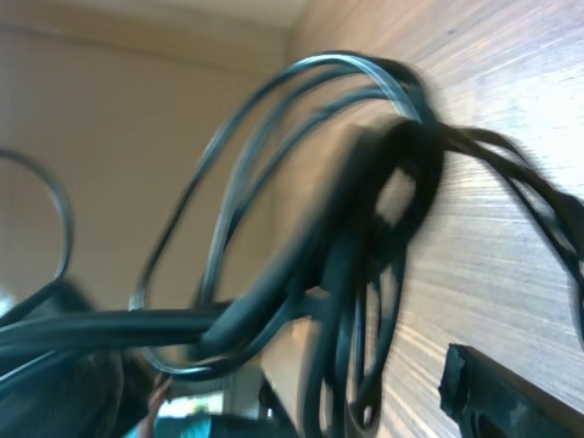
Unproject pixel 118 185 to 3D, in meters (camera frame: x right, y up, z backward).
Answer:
(-0.365, 0.070, -0.825)

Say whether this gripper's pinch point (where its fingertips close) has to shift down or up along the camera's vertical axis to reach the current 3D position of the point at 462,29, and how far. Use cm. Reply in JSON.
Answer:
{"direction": "up", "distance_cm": 20.4}

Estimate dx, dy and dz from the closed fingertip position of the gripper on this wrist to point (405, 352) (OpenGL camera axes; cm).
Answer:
(11.7, -10.1, -30.8)

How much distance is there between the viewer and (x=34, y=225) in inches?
31.70

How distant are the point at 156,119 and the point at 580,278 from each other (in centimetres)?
79.4

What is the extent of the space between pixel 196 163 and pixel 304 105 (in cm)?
27.6

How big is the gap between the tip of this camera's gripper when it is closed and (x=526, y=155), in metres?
0.265

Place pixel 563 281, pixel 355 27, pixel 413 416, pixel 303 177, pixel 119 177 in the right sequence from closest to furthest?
pixel 563 281 < pixel 413 416 < pixel 355 27 < pixel 303 177 < pixel 119 177

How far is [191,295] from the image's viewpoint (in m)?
0.878

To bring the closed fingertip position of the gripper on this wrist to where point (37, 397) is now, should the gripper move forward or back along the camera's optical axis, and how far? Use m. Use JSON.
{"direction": "back", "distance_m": 0.030}

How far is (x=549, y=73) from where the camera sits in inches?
10.57

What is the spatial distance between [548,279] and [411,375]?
18.1 cm

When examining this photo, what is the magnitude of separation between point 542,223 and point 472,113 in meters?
0.115

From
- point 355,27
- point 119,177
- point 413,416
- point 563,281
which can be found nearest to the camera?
point 563,281

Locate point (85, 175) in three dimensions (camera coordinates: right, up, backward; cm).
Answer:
(-42.8, 9.0, -81.0)

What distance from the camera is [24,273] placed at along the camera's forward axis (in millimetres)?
812

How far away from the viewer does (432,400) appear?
0.359m

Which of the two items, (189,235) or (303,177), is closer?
(303,177)

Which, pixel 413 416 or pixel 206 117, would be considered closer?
pixel 413 416

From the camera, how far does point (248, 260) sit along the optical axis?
910 millimetres

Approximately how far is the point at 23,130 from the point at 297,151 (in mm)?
552

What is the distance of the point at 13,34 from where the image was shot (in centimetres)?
76.8

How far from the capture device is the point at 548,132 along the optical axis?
267 millimetres

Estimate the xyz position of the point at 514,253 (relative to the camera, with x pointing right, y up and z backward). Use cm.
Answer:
(16.1, -2.5, -28.6)

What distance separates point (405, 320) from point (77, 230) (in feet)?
2.299

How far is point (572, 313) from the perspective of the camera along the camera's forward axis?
24.3cm
